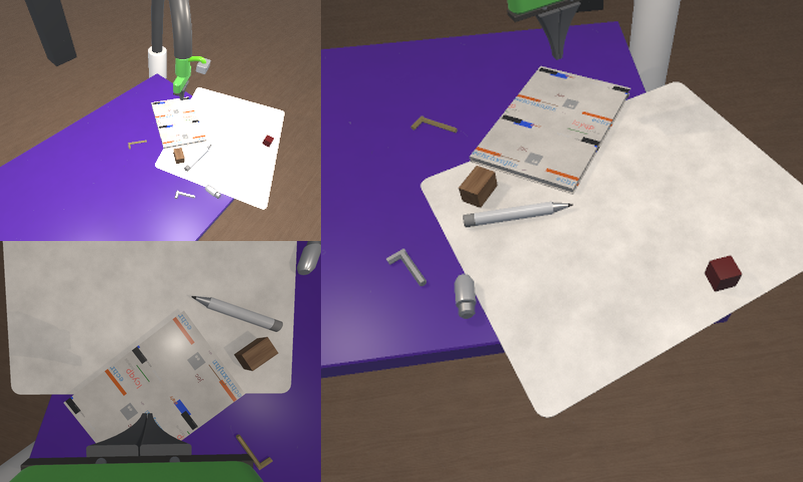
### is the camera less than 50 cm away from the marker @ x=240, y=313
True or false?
true

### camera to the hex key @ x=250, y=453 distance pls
26.4 cm

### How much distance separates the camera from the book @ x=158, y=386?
25.2 cm

